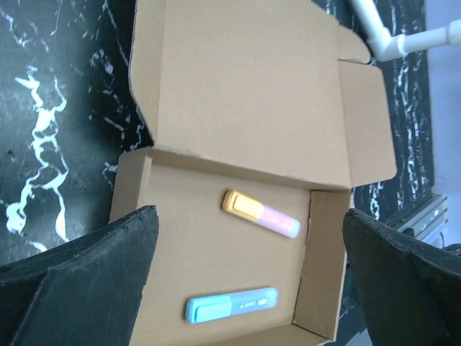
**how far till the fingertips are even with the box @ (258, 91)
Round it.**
around 17 centimeters

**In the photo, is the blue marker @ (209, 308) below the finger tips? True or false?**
true

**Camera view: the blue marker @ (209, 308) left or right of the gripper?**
left

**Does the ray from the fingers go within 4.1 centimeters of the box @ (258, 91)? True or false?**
false

